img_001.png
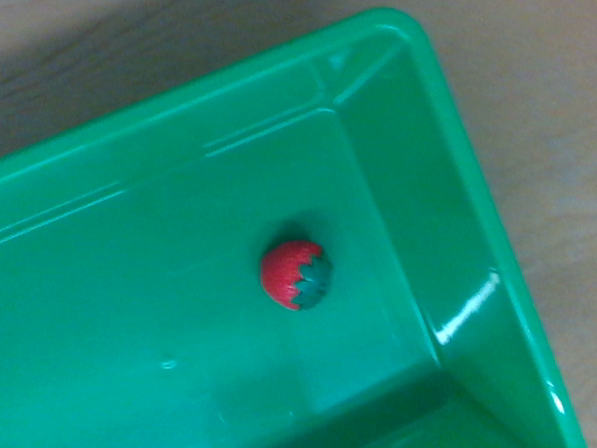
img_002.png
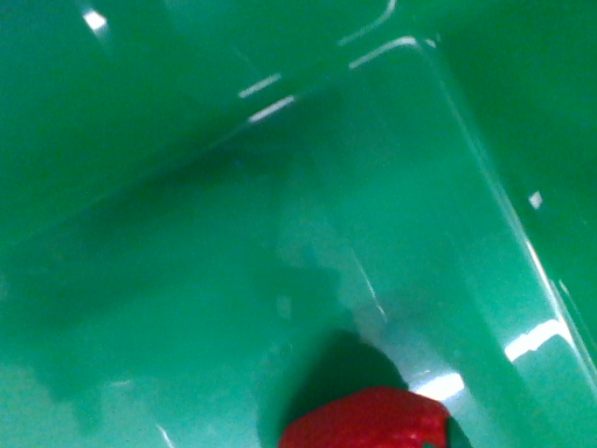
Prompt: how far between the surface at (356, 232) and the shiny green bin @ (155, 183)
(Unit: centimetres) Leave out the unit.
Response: 4

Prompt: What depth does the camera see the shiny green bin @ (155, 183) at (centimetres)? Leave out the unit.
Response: 12

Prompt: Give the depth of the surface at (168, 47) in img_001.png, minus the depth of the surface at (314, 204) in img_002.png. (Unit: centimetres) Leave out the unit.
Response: 18

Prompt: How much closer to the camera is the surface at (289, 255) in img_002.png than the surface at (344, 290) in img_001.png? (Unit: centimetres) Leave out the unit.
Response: 18

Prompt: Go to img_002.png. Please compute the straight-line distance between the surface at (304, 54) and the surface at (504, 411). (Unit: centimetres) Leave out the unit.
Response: 8

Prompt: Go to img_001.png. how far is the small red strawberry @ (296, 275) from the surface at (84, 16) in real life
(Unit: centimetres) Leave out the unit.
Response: 14

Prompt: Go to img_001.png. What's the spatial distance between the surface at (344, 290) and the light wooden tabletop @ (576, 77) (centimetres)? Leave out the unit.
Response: 14

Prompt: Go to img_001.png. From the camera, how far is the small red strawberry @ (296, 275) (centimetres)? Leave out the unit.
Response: 29

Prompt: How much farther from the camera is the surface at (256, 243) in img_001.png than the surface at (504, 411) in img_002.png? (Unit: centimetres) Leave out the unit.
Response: 17

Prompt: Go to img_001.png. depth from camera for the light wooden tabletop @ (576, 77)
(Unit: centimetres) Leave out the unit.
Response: 31

